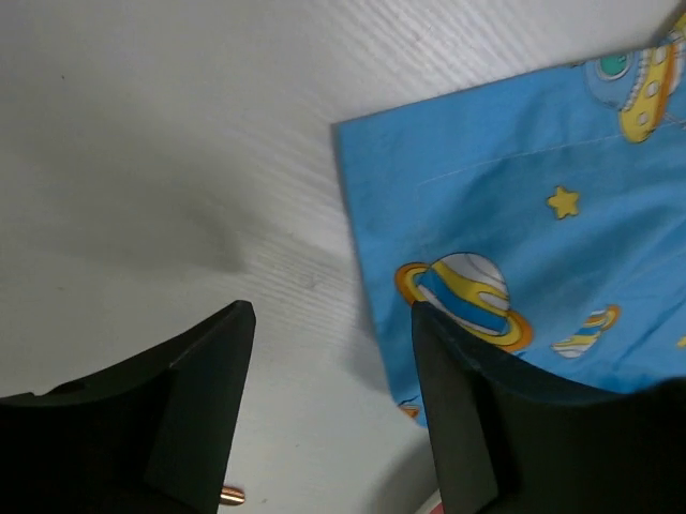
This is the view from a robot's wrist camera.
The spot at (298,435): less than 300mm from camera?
Yes
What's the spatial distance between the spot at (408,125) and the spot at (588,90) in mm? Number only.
75
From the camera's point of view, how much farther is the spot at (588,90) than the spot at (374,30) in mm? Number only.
28
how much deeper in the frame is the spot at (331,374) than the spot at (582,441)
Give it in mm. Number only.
148
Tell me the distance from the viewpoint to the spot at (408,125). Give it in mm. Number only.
150
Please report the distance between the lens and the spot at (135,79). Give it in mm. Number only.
123
